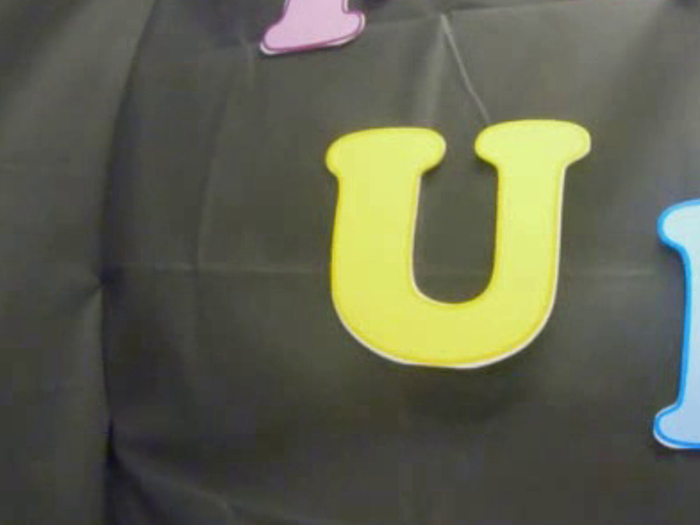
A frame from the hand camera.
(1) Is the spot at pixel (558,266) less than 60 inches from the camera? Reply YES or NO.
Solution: YES
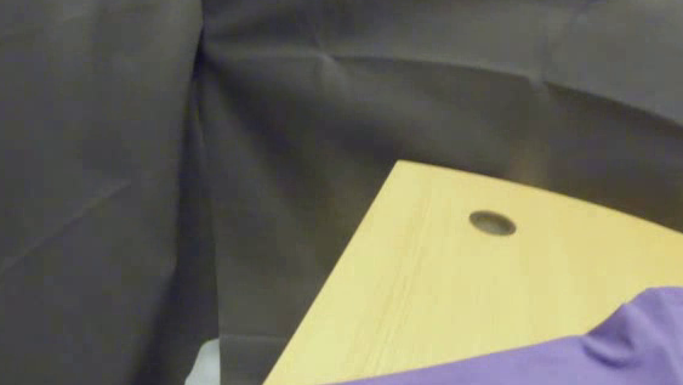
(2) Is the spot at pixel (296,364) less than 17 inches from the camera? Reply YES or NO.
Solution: YES
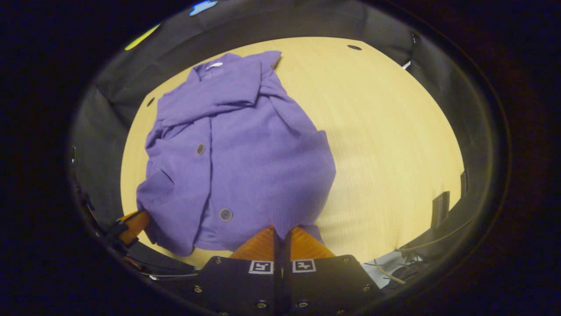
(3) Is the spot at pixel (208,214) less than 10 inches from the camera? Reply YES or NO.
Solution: YES
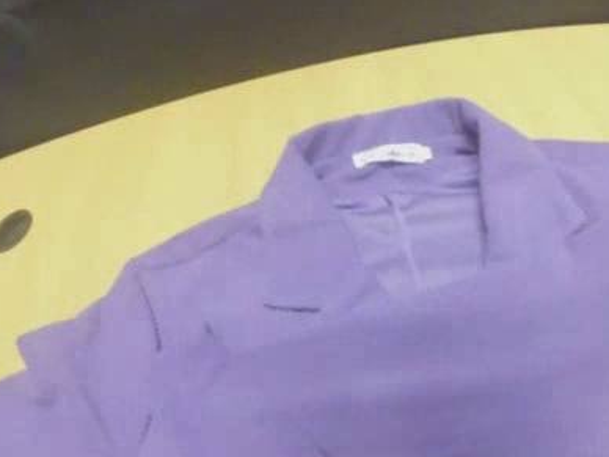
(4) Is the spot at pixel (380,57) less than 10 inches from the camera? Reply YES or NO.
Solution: NO
